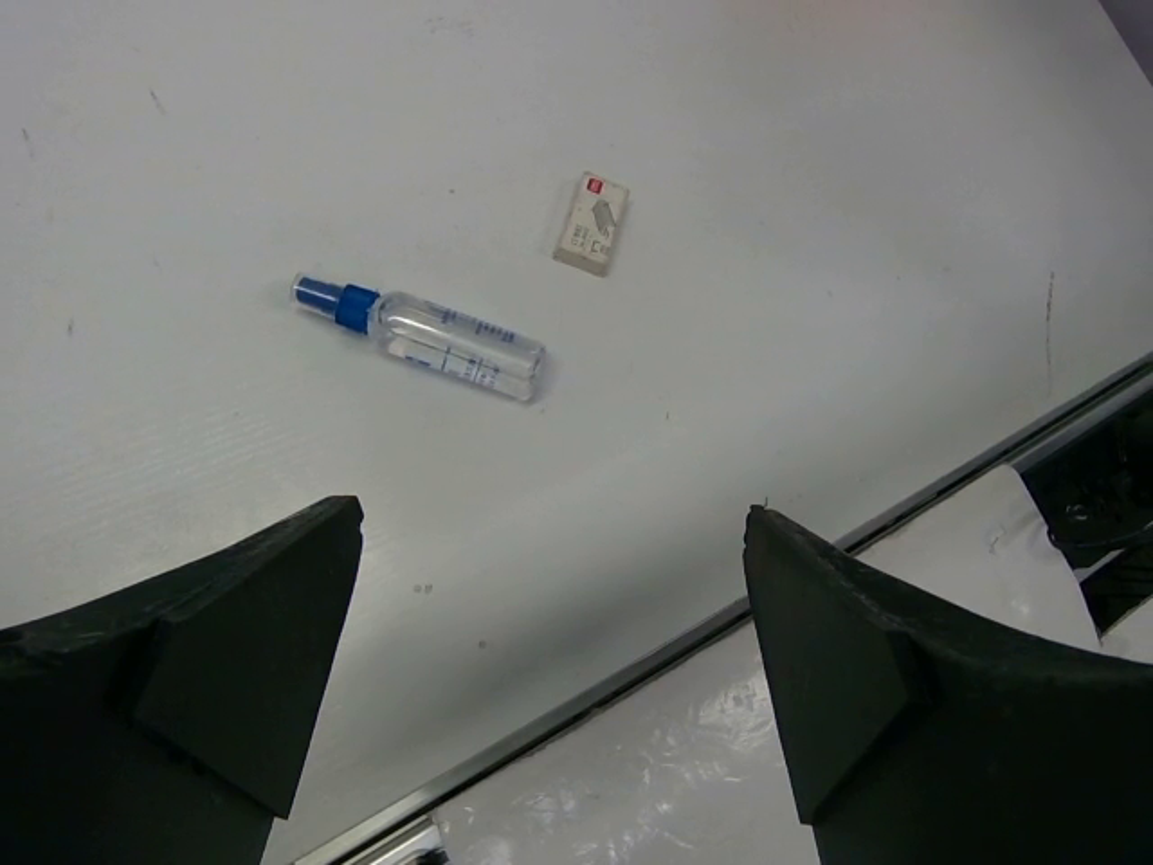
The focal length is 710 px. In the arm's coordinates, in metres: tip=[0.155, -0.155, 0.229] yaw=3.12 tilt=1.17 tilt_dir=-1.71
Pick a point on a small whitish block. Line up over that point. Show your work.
Small whitish block: pixel (586, 242)
Spot straight below the gripper: (448, 583)
Error right in the picture ≈ 0.065 m
Error up in the picture ≈ 0.189 m
Picture right, in the arm's axes = (cos(yaw), sin(yaw)) = (cos(3.12), sin(3.12)) = (-1.000, 0.022)
Picture up, in the arm's axes = (-sin(yaw), cos(yaw)) = (-0.022, -1.000)
Move = error right × picture right + error up × picture up = 0.065 × (-1.000, 0.022) + 0.189 × (-0.022, -1.000) = (-0.069, -0.188) m
Target = tip + move = (0.155, -0.155) + (-0.069, -0.188) = (0.086, -0.343) m
Distance to move = √((-0.069)² + (-0.188)²) = 0.200 m
Already lined up (within 0.02 m)? 0.200 ≥ 0.02, so no
